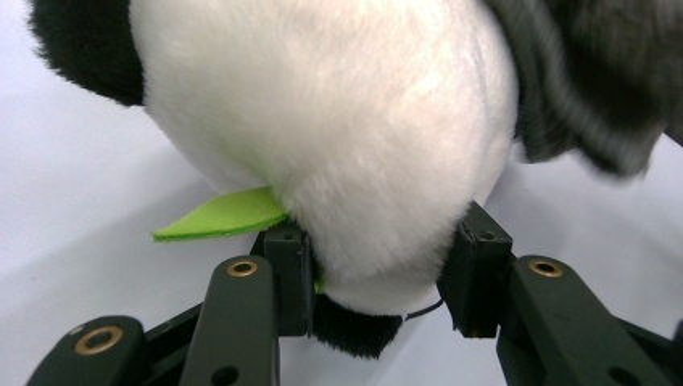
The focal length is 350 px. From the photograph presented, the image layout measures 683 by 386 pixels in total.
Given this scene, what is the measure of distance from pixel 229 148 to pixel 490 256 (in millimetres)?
65

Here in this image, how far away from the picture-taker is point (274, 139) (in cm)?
7.9

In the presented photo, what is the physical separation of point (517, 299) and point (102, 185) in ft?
0.515

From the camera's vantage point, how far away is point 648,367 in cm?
4.8

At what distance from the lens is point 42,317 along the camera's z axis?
0.115m

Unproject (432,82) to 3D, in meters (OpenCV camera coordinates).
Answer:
(0.019, -0.024, 0.075)

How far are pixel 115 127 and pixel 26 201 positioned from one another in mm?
47

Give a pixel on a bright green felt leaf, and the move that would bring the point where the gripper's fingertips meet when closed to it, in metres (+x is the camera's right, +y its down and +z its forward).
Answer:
[219, 217], offset (-0.038, -0.002, -0.031)

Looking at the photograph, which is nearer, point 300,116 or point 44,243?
point 300,116

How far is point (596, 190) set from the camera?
28.8cm

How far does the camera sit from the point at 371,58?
0.085m

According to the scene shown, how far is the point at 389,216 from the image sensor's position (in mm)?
82

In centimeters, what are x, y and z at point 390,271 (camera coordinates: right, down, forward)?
(1.2, 2.0, 8.9)

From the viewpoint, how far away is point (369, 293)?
93 mm

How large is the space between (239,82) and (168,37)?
2.2 centimetres

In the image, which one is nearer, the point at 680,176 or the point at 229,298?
the point at 229,298

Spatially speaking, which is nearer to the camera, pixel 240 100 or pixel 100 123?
pixel 240 100

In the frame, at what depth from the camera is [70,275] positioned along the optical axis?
12.4 centimetres
